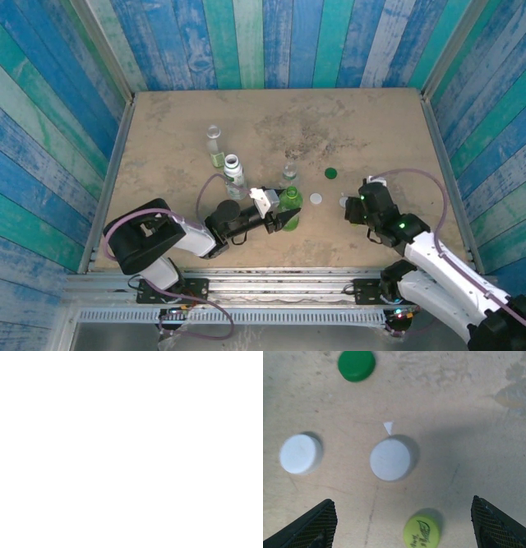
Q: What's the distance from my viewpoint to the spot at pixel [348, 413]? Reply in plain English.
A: About 20.5 centimeters.
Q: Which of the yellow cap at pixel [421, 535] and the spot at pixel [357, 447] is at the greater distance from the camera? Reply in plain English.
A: It's the spot at pixel [357, 447].
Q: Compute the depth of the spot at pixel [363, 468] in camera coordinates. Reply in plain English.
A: The spot at pixel [363, 468] sits about 18.9 centimeters away.
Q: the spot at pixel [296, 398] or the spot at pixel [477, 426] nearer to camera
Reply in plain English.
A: The spot at pixel [477, 426] is nearer the lens.
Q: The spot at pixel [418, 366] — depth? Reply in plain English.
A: It's roughly 20.1 centimeters from the lens.
